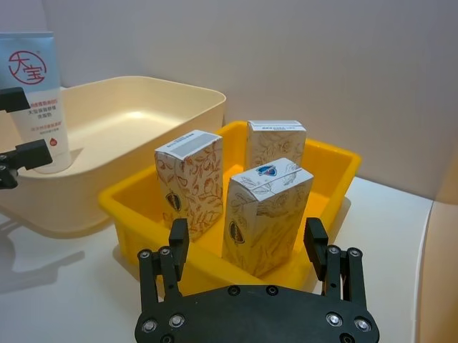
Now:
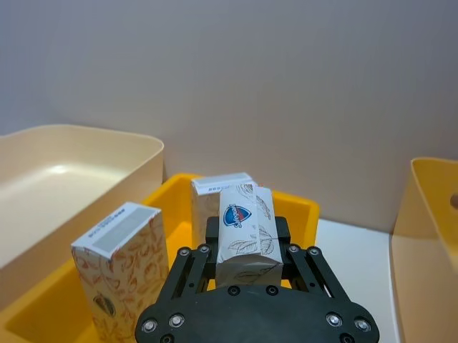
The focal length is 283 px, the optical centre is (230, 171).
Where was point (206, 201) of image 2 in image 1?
[259, 137]
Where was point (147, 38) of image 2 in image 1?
out of view
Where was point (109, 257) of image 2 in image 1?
[182, 159]
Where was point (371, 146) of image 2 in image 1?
[426, 109]
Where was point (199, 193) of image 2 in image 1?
[254, 129]
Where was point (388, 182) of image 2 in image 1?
[439, 148]
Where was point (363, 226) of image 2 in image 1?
[406, 191]
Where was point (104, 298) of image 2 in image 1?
[174, 195]
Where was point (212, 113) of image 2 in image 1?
[272, 70]
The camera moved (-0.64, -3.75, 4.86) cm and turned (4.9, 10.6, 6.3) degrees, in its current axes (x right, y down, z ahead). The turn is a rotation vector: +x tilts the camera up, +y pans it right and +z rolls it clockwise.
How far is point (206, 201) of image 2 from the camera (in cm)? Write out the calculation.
In image 1: (259, 137)
Lens distortion: small
With the camera's turn undone = (259, 137) rotated by (-4.9, -10.6, -6.3) degrees = (204, 161)
Shift in y = 161 - 201 = -40 px
Pixels from centre = 161 - 171 = -10 px
Depth = (focal length * move down - pixels from centre * move ahead) / shift = (283 * (-3.75) - (-10) * 4.86) / (-40) = (-1061.25 - (-48.6)) / (-40) = -1012.65 / (-40) = 25.3 cm
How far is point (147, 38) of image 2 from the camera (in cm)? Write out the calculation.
In image 1: out of view, so can't triangulate
Depth ~ 39.0 cm
